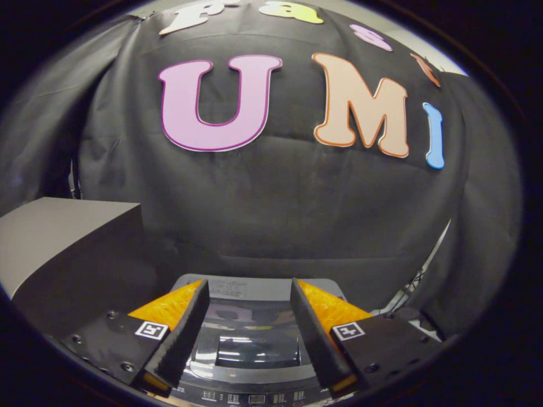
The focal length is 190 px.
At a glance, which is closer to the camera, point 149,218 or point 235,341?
point 235,341

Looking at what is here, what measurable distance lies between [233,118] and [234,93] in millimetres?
75

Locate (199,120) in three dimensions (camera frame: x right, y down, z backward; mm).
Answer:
(-163, -228, -372)

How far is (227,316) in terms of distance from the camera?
0.27 meters

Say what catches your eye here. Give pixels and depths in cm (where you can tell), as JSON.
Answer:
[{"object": "washing machine", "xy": [251, 339], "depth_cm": 22.4}, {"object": "grey box", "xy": [59, 243]}]

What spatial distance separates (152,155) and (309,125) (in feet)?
1.32

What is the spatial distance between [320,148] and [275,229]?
259 mm

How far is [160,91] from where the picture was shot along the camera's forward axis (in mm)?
330

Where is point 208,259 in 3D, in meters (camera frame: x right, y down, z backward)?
(-0.190, 0.195, -0.518)

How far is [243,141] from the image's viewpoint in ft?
1.28

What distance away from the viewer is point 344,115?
0.36 meters

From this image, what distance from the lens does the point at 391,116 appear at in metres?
0.37

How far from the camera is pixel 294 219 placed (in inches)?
18.72

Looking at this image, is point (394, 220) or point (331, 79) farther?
point (394, 220)

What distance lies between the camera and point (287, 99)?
35.3 centimetres

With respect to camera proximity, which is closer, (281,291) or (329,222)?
(281,291)

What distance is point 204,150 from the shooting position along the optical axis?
399 mm

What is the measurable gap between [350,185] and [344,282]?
407 millimetres
